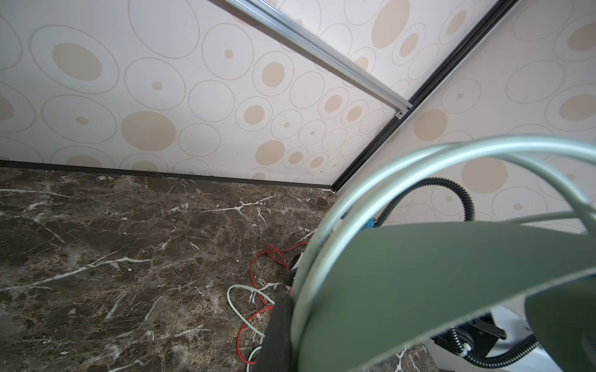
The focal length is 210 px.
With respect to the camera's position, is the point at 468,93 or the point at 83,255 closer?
the point at 83,255

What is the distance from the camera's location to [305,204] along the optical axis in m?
0.787

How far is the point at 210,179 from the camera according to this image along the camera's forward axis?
0.618 metres

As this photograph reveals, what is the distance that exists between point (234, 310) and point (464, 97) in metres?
0.873

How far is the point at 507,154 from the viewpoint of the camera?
0.278ft

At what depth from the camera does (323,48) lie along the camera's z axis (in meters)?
0.469

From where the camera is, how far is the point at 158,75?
0.412 m

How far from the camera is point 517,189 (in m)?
0.572

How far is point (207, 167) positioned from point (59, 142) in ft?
0.983

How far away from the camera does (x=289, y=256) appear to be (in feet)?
1.965

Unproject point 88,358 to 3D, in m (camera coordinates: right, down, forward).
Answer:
(-0.295, 0.231, 0.297)

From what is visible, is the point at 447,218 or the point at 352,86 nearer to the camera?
the point at 352,86

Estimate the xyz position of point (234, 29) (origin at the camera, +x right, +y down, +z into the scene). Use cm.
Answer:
(-11.9, -28.3, 40.4)

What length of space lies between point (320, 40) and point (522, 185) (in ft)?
2.115

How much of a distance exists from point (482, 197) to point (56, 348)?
97.1 centimetres

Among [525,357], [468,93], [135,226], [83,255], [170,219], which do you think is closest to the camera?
[525,357]

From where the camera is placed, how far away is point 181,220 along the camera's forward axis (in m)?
0.494
